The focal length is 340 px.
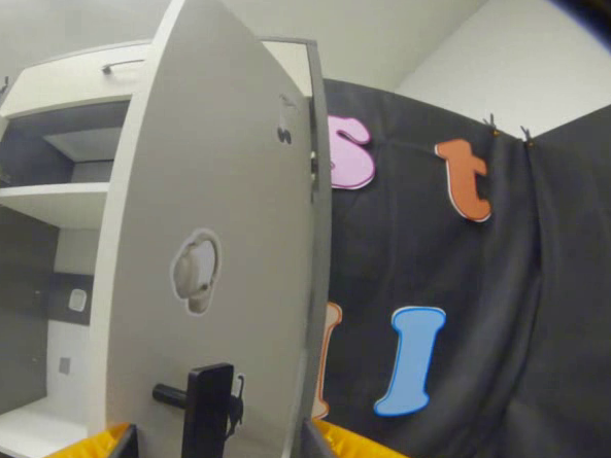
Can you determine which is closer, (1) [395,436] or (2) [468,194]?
(1) [395,436]

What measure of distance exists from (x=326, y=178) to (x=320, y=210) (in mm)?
48

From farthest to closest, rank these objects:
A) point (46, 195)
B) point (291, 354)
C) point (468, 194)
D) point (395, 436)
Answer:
point (468, 194), point (395, 436), point (46, 195), point (291, 354)

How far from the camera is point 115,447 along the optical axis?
87mm

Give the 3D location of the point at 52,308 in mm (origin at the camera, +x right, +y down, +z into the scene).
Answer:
(-526, 173, 521)

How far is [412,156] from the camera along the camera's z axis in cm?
82.8

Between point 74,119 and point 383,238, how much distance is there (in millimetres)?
680

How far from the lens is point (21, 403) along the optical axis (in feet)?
1.19

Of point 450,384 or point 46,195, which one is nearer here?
point 46,195

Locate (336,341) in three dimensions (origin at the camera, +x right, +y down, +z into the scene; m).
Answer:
(0.078, 0.276, 0.694)

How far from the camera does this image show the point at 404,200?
0.79 meters

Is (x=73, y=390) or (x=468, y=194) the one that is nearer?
(x=73, y=390)

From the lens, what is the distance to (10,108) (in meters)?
0.35

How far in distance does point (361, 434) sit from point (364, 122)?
888 mm

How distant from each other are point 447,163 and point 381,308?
1.572 ft

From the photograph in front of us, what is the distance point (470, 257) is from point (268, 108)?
27.36 inches

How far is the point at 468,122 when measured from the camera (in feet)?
3.00

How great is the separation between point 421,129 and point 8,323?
109.9 cm

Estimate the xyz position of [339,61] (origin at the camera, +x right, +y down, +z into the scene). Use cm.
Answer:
(27.1, -112.3, 172.9)

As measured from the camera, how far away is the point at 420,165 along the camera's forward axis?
0.82 m

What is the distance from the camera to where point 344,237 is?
29.36 inches

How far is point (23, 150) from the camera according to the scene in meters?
0.42

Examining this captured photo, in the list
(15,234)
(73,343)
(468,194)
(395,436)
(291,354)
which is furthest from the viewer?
(468,194)
